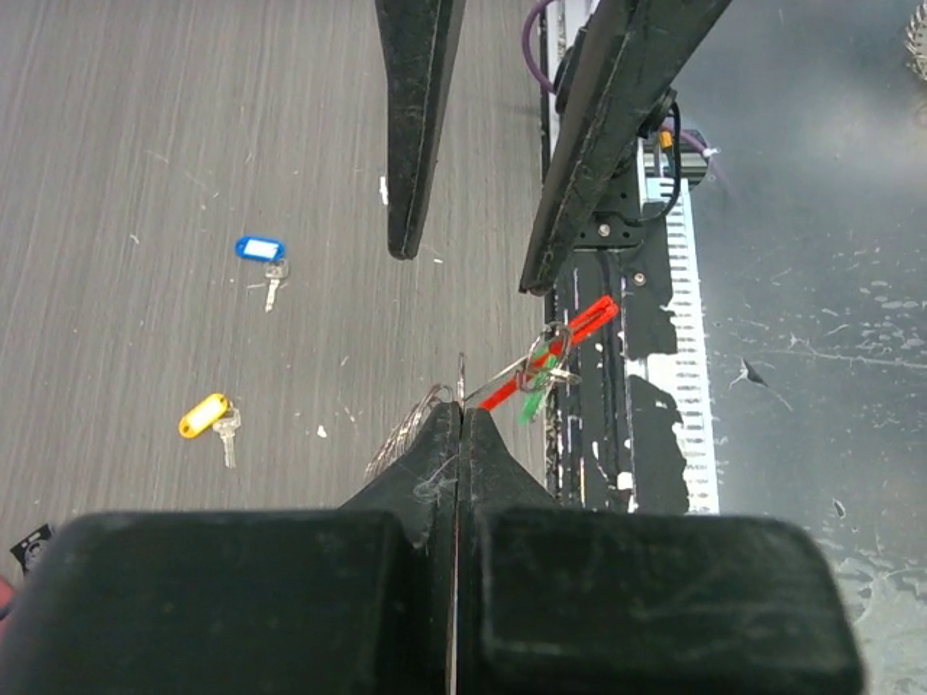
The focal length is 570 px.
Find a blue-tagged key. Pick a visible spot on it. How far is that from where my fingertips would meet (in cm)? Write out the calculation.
Where the fingertips would meet: at (455, 414), depth ≈ 14.9 cm
Blue-tagged key: at (265, 249), depth ≈ 52.8 cm
Forward = object depth - fingertip depth = 52.8 - 14.9 = 37.9 cm
Right of the fingertips ≈ -18.3 cm
Down from the fingertips ≈ -11.0 cm
Total distance = √(forward² + right² + down²) = √(37.9² + (-18.3)² + (-11.0)²) = 43.5 cm
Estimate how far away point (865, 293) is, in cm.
48.8
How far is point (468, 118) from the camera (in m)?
0.561
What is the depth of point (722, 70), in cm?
55.7
